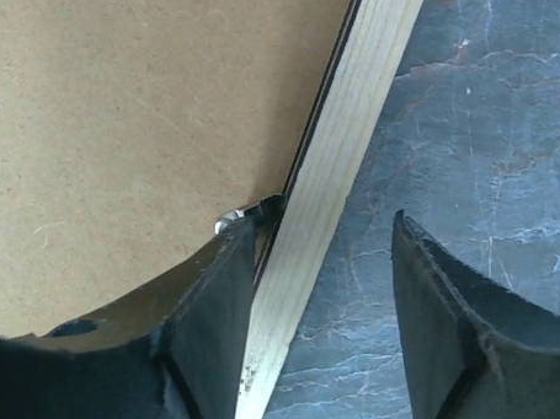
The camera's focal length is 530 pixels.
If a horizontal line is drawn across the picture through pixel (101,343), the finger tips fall above it.
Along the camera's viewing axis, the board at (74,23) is 132 millimeters out.
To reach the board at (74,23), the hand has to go left.
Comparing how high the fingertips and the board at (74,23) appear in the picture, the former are lower.
